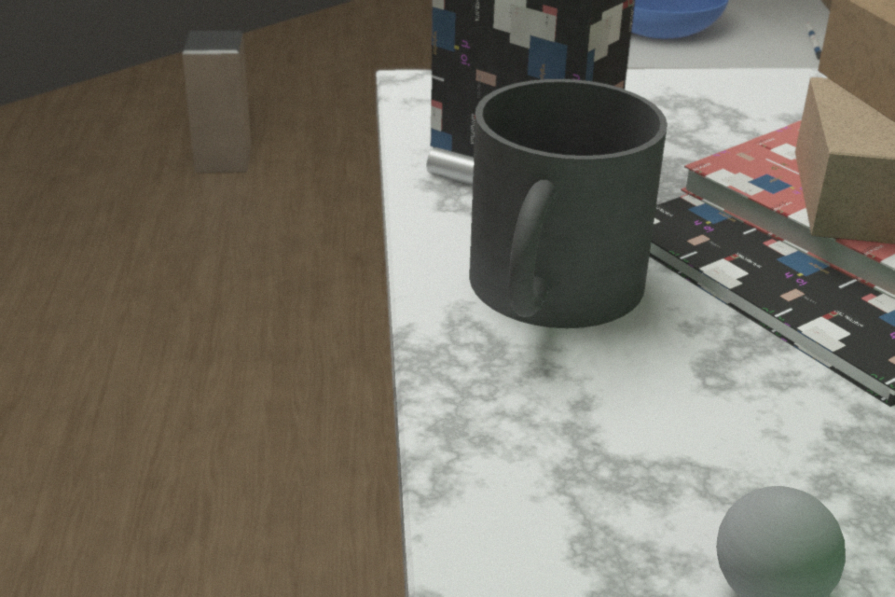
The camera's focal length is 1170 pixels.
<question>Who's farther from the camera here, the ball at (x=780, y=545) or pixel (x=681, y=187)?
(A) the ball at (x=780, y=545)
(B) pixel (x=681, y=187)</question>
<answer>(B) pixel (x=681, y=187)</answer>
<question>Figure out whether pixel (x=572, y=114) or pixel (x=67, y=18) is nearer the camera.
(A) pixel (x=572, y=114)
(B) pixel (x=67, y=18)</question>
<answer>(A) pixel (x=572, y=114)</answer>
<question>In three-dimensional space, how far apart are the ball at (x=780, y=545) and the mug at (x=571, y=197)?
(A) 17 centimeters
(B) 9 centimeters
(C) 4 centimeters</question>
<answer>(A) 17 centimeters</answer>
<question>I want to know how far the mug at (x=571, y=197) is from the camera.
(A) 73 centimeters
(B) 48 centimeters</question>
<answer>(B) 48 centimeters</answer>
